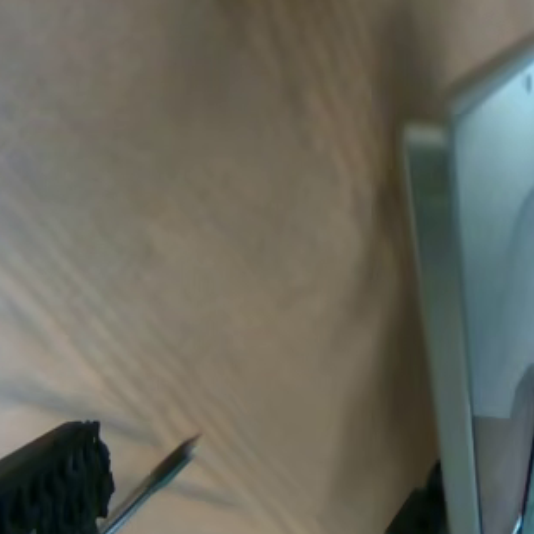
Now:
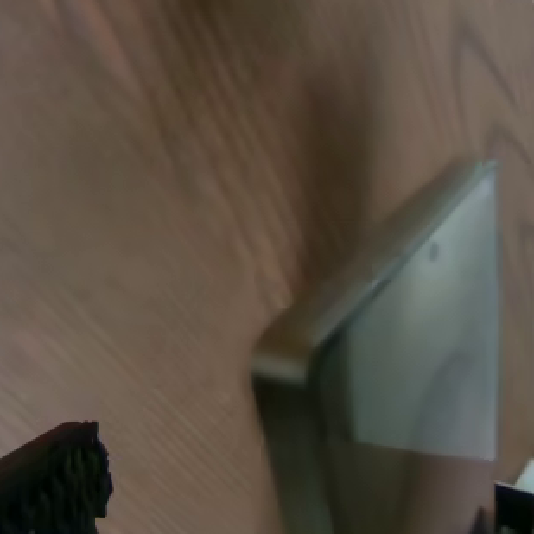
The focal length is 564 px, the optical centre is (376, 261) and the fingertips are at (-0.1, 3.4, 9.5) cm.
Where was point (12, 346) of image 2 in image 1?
[144, 236]
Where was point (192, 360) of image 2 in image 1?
[292, 265]
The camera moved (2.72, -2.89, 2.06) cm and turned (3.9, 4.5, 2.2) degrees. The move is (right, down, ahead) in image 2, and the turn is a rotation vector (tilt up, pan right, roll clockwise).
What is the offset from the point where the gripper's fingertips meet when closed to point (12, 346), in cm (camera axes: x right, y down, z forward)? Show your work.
Match in image 1: (144, 236)
Lens distortion: small
With the camera's turn undone = (144, 236) rotated by (-3.9, -4.5, -2.2) degrees = (90, 284)
Disparity in x = 90 - 12 = 78 px
Pixels from centre = 90 - 376 = -286 px
Depth = (focal length * move right - pixels from centre * move ahead) / disparity = (564 * 2.72 - (-286) * 2.06) / 78 = (1534.08 - (-589.16)) / 78 = 2123.24 / 78 = 27.2 cm
Right of the camera ~ -17.7 cm
Down from the camera ~ 4.2 cm
From the fingertips = (right, down, depth) - fingertips = (-17.7, 4.2, 27.2) - (-0.1, 3.4, 9.5) = (-17.6, 0.8, 17.7) cm
If I closed now, would that point be between the fingertips? no
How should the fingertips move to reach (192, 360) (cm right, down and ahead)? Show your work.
Match in image 1: (292, 265)
Lens distortion: small
With the camera's turn undone = (292, 265) rotated by (-3.9, -4.5, -2.2) degrees = (247, 308)
Disparity in x = 247 - 192 = 55 px
Pixels from centre = 247 - 376 = -129 px
Depth = (focal length * move right - pixels from centre * move ahead) / disparity = (564 * 2.72 - (-129) * 2.06) / 55 = (1534.08 - (-265.74)) / 55 = 1799.82 / 55 = 32.7 cm
Right of the camera = (x - centre x) * depth / focal length = (192 - 376) * 32.7 / 564 = -10.7 cm
Down from the camera = (y - centre y) * depth / focal length = (360 - 261) * 32.7 / 564 = 5.7 cm
From the fingertips = (right, down, depth) - fingertips = (-10.7, 5.7, 32.7) - (-0.1, 3.4, 9.5) = (-10.6, 2.3, 23.2) cm
If I closed now, would that point be between the fingertips? no
